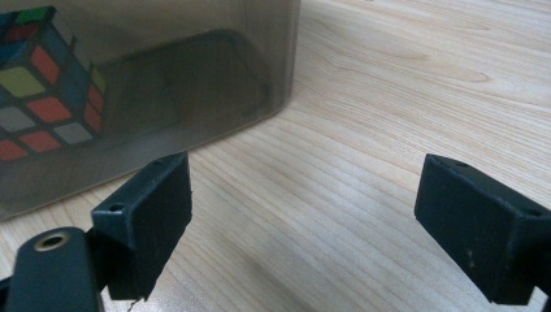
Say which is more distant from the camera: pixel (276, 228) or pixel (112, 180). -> Pixel (112, 180)
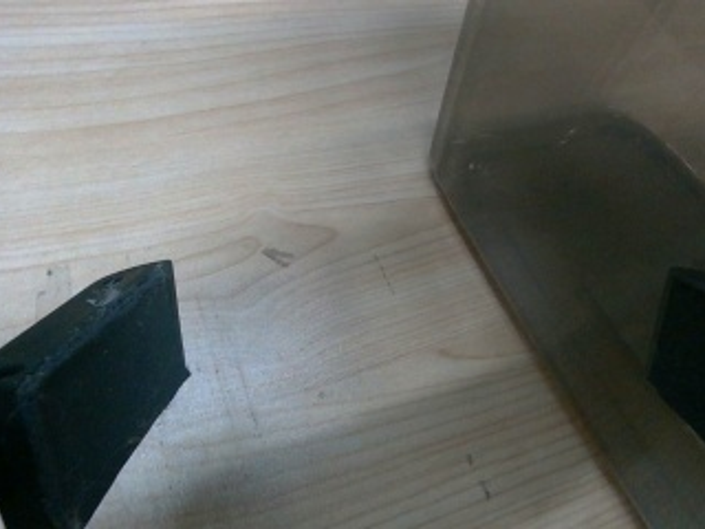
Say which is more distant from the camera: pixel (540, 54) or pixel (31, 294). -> Pixel (31, 294)
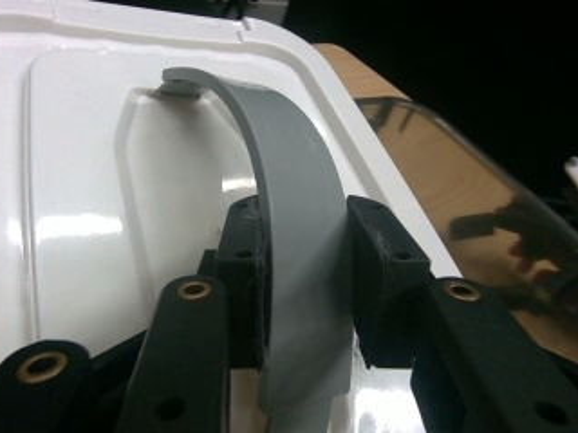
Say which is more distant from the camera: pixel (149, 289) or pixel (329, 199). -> Pixel (149, 289)
